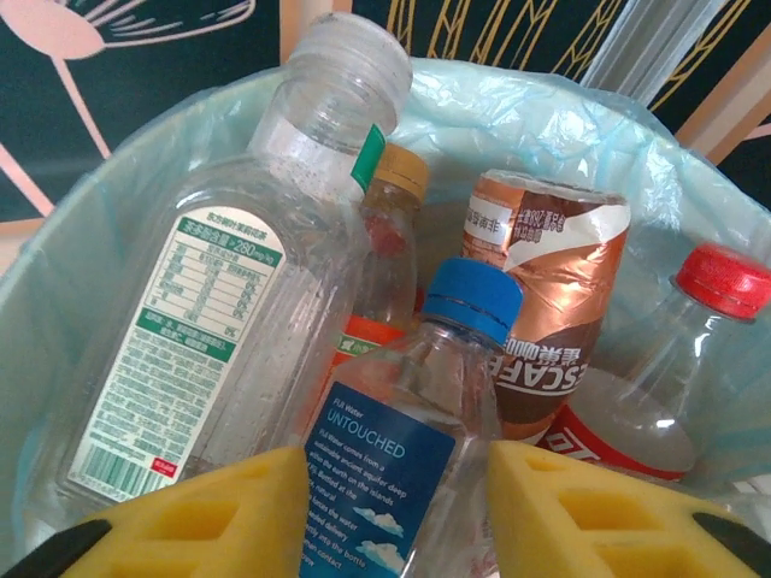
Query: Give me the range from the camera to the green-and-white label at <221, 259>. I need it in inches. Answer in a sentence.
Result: The green-and-white label at <221, 259> is at a depth of 4.9 inches.
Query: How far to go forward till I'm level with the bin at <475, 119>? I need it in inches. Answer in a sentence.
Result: Along where the gripper points, the separation between its tips and the bin is 5.7 inches.
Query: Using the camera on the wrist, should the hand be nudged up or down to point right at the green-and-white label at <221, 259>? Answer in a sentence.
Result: To aim directly at the green-and-white label at <221, 259>, the end effector must shift, in its own camera frame, up.
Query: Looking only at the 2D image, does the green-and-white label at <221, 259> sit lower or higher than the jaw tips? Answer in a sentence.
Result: In the 2D image, the green-and-white label at <221, 259> appears higher than the jaw tips.
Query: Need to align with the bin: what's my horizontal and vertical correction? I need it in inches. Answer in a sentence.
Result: Pointing the fingers straight at the bin calls for a shift of 1.4 inches to the right and 1.9 inches up.
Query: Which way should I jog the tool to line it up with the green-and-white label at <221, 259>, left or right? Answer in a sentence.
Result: The green-and-white label at <221, 259> is positioned to the gripper's left.
